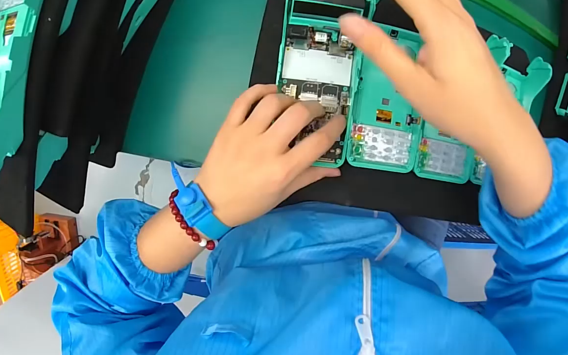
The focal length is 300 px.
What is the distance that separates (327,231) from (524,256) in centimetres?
22.8

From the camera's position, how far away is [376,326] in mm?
200

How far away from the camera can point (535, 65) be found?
9.84 inches

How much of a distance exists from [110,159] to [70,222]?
39.35 inches

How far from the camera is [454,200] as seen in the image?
12.31 inches

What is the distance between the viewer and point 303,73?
0.281 metres

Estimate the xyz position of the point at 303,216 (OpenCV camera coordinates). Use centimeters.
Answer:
(2.5, 4.9, 37.6)

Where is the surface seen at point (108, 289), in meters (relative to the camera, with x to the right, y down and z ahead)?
(-0.175, 0.106, 0.244)

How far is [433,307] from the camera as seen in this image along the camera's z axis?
210 mm

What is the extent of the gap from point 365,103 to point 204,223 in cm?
19.5

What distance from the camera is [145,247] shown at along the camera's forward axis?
10.38 inches

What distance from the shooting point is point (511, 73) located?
280 millimetres

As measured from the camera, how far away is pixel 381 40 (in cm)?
16.8

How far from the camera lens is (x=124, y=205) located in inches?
11.32

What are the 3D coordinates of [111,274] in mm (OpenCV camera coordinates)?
(-168, 90, 243)
